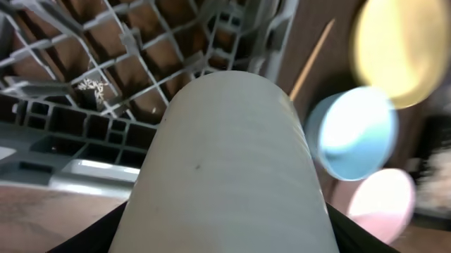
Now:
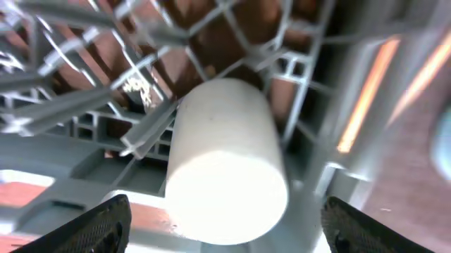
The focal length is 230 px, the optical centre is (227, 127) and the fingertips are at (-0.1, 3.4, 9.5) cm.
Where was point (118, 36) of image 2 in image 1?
[83, 43]
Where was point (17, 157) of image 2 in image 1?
out of view
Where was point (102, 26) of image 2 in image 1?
[72, 33]
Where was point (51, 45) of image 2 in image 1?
[22, 42]
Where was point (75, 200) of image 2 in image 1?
[42, 163]
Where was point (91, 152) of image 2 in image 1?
[45, 136]
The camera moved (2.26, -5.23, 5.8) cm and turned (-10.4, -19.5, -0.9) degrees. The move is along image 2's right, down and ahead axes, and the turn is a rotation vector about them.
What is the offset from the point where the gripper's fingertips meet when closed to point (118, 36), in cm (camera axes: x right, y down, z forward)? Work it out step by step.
Match in image 1: (83, 43)
Lens distortion: small
Without the rotation = (83, 43) rotated by (10.4, 19.5, 0.9) degrees = (170, 6)
Disparity in x = 170 - 118 = 52 px
Pixels from centre = 170 - 227 = -57 px
Depth = (focal length * move right - pixels from centre * move ahead) / disparity = (230 * 2.26 - (-57) * 5.8) / 52 = (519.8 - (-330.6)) / 52 = 850.4 / 52 = 16.4 cm
Right of the camera = (x - centre x) * depth / focal length = (118 - 227) * 16.4 / 230 = -7.8 cm
Down from the camera = (y - centre y) * depth / focal length = (36 - 127) * 16.4 / 230 = -6.5 cm
Offset = (right, down, depth) - fingertips = (-7.8, -6.5, 16.4) - (-0.1, 3.4, 9.5) = (-7.7, -9.9, 6.9) cm
Between the fingers? no
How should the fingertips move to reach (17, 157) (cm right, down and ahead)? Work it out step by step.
Match in image 1: out of view, so can't triangulate
Depth by eye: about 15.5 cm
Right of the camera: about -14.3 cm
Down from the camera: about 2.1 cm
Offset = (right, down, depth) - fingertips = (-14.3, 2.1, 15.5) - (-0.1, 3.4, 9.5) = (-14.2, -1.3, 6.0) cm
Between the fingers? no
